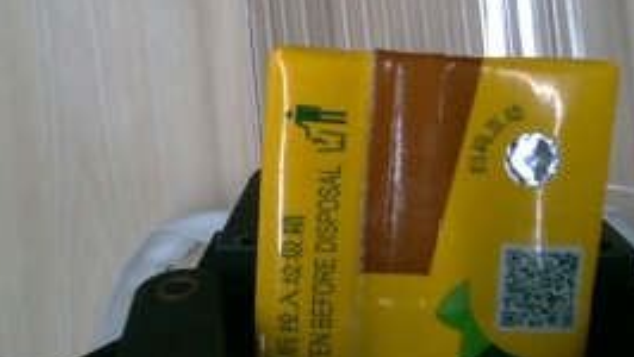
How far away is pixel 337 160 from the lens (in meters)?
0.07

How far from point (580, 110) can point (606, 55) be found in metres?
0.23

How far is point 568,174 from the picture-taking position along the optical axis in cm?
6.6

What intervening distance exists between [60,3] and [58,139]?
0.07m

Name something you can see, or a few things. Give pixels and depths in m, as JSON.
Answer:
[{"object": "carton", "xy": [434, 258], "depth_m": 0.069}]

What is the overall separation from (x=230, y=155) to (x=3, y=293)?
13.0cm

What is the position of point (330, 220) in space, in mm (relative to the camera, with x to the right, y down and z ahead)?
(2, 6, 69)

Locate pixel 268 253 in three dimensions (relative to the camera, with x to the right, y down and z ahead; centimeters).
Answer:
(-0.6, 1.0, 7.1)

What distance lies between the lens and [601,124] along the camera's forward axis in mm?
65

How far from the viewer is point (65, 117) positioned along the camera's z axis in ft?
0.86

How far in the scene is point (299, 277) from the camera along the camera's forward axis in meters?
0.07

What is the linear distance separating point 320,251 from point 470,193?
0.84 inches

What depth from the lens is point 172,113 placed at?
260 millimetres

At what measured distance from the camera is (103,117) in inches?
10.29

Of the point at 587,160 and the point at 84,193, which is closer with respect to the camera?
the point at 587,160

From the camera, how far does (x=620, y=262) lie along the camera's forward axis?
73 millimetres

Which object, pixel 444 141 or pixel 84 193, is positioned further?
pixel 84 193
